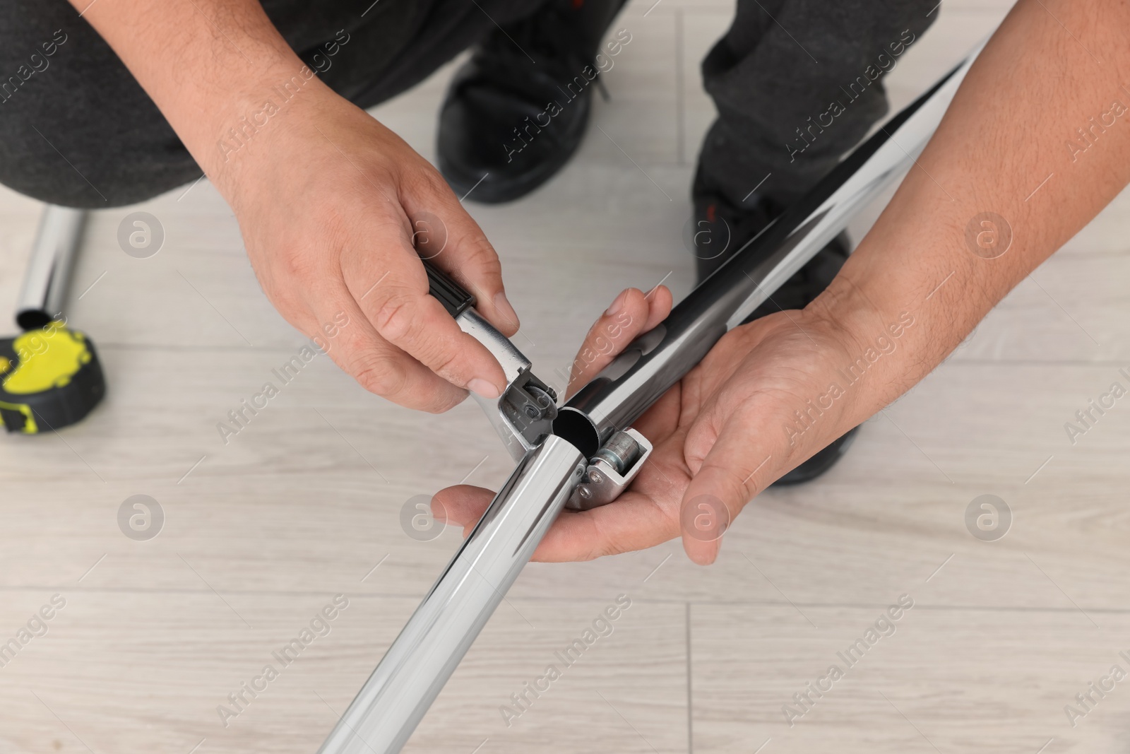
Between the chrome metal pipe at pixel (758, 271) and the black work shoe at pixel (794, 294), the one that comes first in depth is the chrome metal pipe.
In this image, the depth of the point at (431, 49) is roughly 75.5 cm.
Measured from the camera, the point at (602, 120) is 97.1 cm away.
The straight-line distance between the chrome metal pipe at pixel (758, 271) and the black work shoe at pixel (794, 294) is 12.3 cm.
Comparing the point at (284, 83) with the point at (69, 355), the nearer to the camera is the point at (284, 83).
